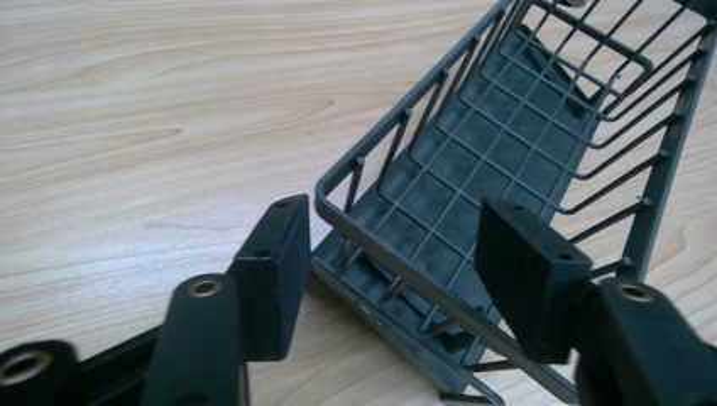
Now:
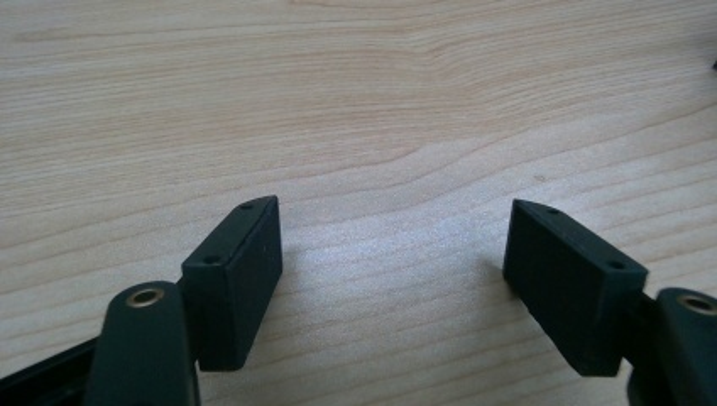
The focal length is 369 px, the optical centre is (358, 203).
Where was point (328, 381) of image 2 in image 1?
out of view
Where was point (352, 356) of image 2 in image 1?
out of view
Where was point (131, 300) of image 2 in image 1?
on the gripper
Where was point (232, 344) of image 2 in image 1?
on the gripper
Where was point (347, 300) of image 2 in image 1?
out of view
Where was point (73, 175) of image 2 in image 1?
out of view
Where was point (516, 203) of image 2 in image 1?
on the gripper
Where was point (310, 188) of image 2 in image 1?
out of view
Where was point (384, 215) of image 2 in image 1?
out of view
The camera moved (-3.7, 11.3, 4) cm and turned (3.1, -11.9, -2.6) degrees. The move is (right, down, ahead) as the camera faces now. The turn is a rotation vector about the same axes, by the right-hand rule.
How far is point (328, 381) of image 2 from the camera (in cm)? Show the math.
In image 1: out of view, so can't triangulate
Depth by eye: about 9.5 cm
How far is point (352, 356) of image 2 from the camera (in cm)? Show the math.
In image 1: out of view, so can't triangulate
Depth by eye: about 9.8 cm
